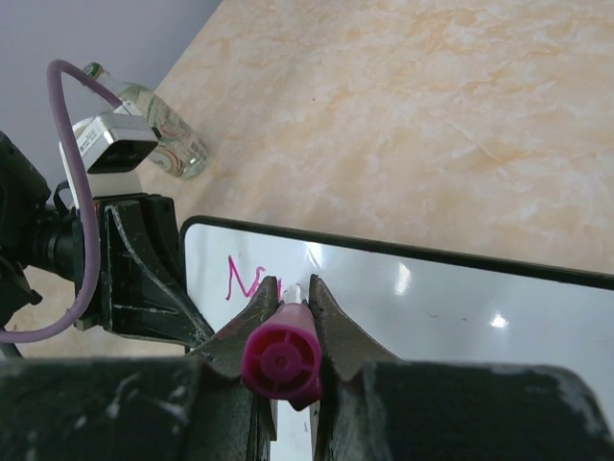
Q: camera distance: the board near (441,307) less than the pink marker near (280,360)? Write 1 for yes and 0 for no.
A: 0
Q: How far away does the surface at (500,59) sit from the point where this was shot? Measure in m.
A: Around 0.382 meters
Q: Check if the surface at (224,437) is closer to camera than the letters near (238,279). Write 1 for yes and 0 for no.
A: 1
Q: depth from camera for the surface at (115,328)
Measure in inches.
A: Around 10.9 inches
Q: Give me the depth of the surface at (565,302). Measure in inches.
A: Around 5.9 inches
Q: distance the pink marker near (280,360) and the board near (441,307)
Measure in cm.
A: Around 12.8 centimeters
